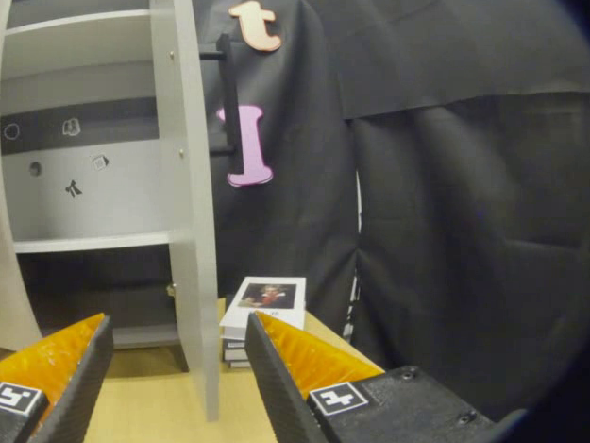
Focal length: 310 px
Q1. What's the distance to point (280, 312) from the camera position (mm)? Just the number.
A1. 605

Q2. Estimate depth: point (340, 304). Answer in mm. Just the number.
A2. 1257

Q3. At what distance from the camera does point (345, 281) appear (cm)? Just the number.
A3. 122.3

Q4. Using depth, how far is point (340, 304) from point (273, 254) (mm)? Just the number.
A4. 440

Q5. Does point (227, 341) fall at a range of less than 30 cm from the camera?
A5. no

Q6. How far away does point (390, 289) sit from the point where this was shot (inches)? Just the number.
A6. 42.0

